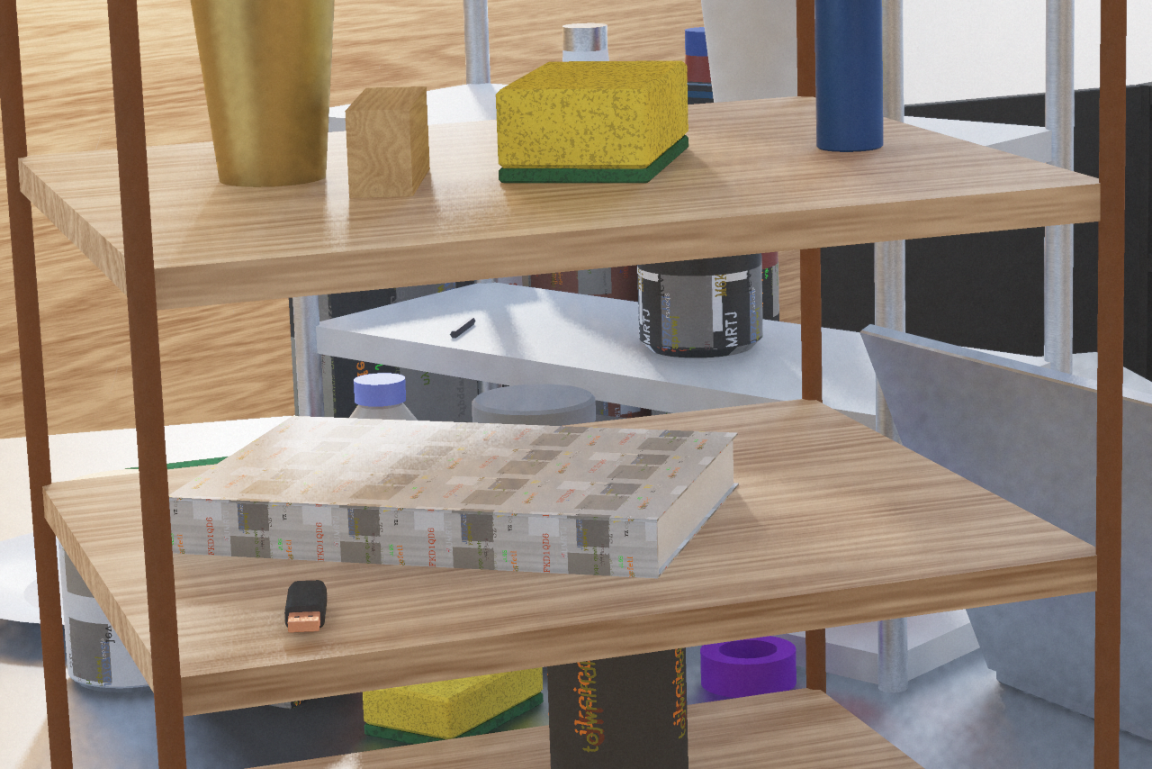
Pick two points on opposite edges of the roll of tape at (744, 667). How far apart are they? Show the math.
Real span ≈ 5.1 cm
Edge pixels: (701, 674), (796, 660)
Span in the image = √((796 − 701)² + (674 − 660)²) = 96 px
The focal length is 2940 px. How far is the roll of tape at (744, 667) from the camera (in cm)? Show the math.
Depth = focal length × real span / span in the image = 2940 × 5.1 / 96 = 156.2 cm
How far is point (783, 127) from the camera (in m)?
1.368
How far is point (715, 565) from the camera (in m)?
1.223
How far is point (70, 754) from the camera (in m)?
1.419
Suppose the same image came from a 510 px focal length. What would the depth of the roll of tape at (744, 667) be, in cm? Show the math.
Depth = focal length × real span / span in the image = 510 × 5.1 / 96 = 27.1 cm
